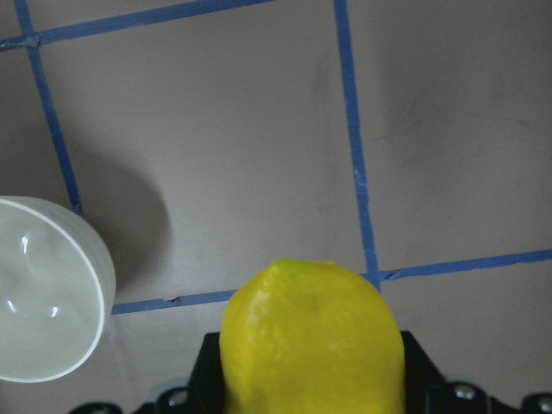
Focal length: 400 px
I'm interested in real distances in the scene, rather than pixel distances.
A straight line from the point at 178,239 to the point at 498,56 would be 29 cm long.
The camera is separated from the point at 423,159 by 32 cm.
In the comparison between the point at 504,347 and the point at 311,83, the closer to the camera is the point at 311,83.
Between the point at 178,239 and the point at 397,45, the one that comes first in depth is the point at 397,45.
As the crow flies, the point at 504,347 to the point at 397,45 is 28 cm.
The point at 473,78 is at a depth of 30 cm.
